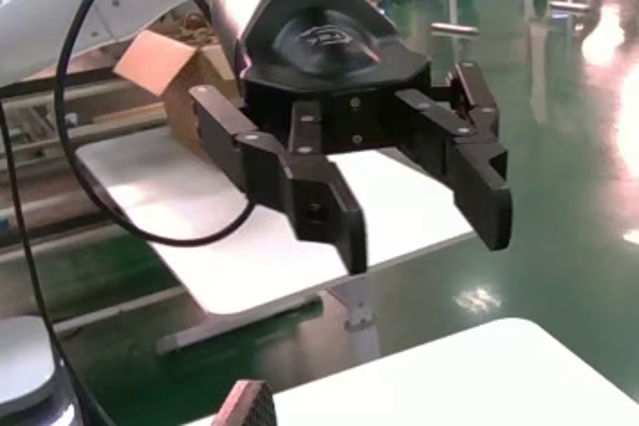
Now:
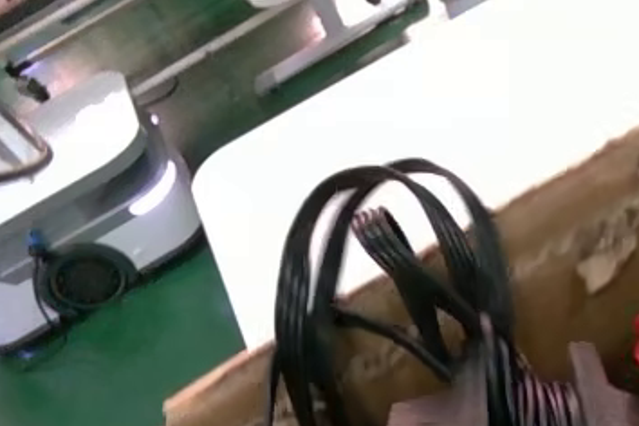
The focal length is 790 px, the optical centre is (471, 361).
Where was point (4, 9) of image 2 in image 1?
out of view
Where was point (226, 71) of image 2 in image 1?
[130, 327]
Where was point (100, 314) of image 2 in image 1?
out of view
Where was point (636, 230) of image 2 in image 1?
out of view
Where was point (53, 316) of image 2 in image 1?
out of view
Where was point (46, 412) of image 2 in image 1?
out of view
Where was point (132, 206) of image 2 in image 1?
out of view
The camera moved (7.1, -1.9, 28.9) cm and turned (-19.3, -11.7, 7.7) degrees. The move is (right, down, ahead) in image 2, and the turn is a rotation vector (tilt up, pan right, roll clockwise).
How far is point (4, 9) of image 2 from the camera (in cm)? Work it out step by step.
Match in image 1: out of view, so can't triangulate
Depth ≈ 193.2 cm
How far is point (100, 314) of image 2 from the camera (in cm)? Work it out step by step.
Match in image 1: out of view, so can't triangulate
Depth ≈ 186.4 cm
